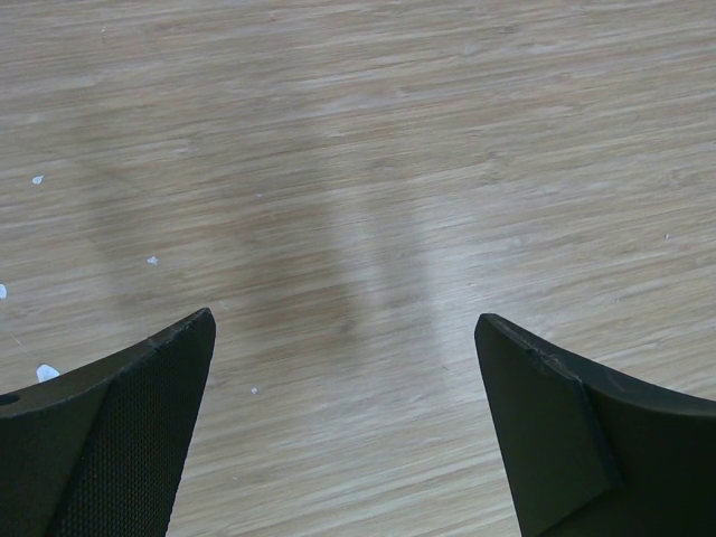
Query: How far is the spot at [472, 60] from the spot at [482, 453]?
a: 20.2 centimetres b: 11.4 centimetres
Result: a
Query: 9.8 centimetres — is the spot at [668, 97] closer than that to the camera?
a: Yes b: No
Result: b
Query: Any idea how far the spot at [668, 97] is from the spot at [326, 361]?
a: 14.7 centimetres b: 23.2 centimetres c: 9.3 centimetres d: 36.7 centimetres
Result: b
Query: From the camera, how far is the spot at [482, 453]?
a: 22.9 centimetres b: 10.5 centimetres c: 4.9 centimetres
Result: a
